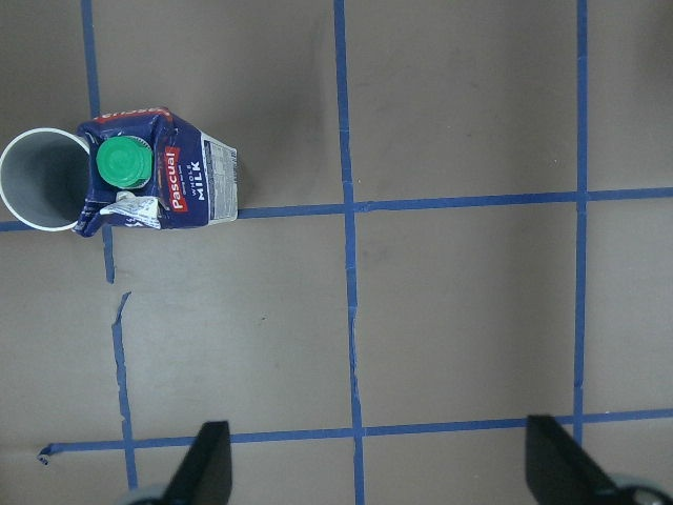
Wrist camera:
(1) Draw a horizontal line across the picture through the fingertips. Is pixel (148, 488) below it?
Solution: Yes.
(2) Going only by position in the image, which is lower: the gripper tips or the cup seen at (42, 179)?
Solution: The gripper tips.
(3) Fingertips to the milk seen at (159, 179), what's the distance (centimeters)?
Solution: Approx. 21.4 cm.
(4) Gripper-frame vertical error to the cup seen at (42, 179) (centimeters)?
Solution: Up by 9.2 cm.
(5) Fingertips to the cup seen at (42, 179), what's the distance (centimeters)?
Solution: Approx. 41.9 cm.
